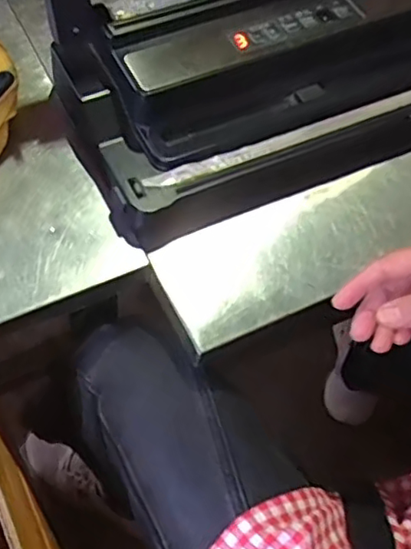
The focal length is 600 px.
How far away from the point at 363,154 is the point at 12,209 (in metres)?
0.318

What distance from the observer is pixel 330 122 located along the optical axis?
557 mm

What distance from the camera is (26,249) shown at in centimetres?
48.6

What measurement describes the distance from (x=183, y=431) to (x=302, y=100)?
0.306 meters

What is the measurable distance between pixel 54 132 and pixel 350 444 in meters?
0.702

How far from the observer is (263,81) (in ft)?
1.759

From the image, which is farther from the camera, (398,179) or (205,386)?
(398,179)

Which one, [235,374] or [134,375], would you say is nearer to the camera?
[134,375]

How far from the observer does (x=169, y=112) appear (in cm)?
50.5

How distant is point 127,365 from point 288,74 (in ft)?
0.945

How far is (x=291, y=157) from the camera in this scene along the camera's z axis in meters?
0.534

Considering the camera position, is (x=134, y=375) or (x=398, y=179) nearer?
(x=134, y=375)

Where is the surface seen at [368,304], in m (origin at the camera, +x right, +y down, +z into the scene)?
(0.118, 0.022, 0.466)

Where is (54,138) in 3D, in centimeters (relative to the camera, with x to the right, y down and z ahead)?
(-14.5, -12.9, 55.9)

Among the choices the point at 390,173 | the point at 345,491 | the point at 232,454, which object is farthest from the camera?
the point at 345,491

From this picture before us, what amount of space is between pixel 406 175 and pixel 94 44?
1.006 feet

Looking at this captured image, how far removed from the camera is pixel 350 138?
0.560 metres

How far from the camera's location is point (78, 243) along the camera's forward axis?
493 mm

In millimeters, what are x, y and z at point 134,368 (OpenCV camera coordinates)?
(-61, 79, 503)

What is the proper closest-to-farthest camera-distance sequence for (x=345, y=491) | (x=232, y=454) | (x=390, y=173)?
(x=232, y=454)
(x=390, y=173)
(x=345, y=491)

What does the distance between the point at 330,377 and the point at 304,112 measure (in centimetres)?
53.9

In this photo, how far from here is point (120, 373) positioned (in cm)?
50.5

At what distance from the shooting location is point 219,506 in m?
0.454
